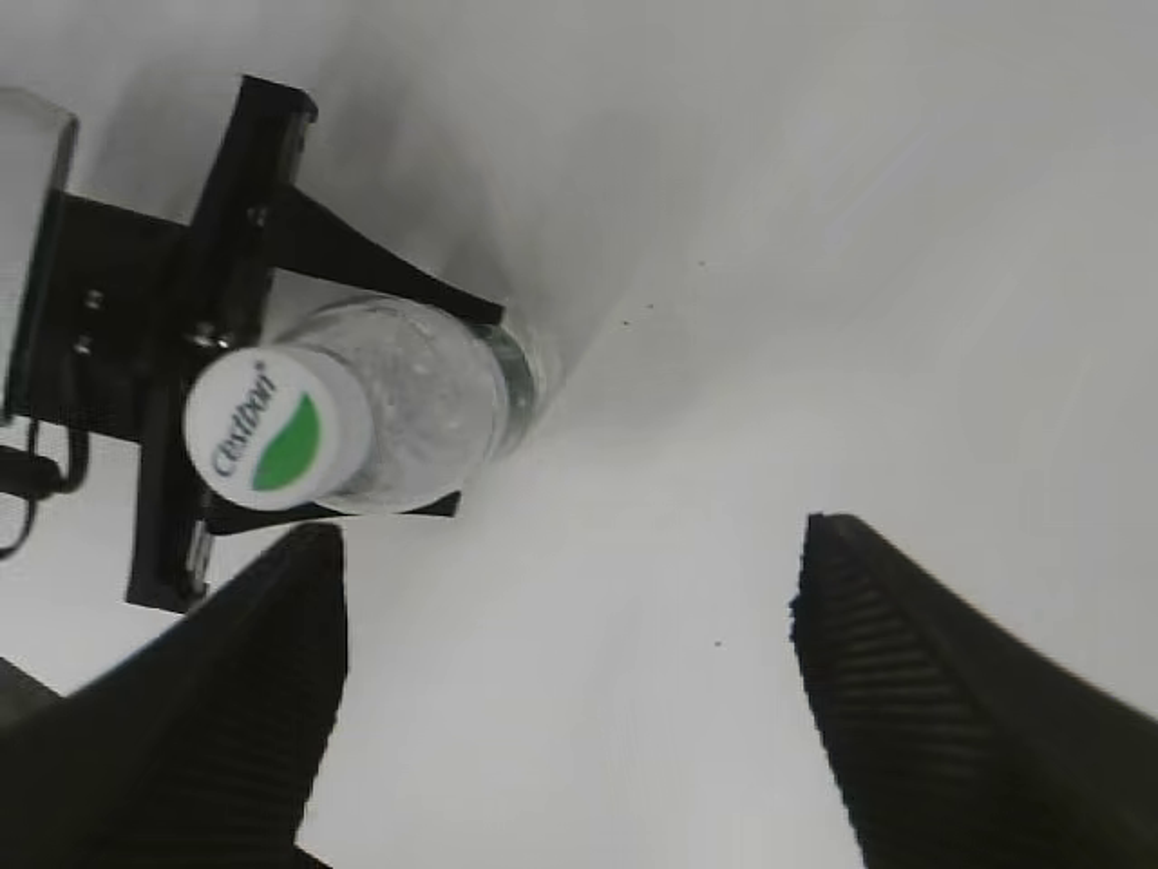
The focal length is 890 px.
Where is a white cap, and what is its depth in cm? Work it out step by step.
Pixel: (279, 424)
Edges: (278, 346), (278, 509)
Size in the image = 509 - 346 = 163 px
Physical size ≈ 3.1 cm
Distance = focal length · physical size / size in the image = 890 · 3.1 / 163 = 16.9 cm
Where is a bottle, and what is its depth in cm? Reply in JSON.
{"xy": [371, 411], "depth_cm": 18.7}
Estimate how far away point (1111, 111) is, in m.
0.304
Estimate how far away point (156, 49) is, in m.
0.346
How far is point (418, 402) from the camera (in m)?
0.206
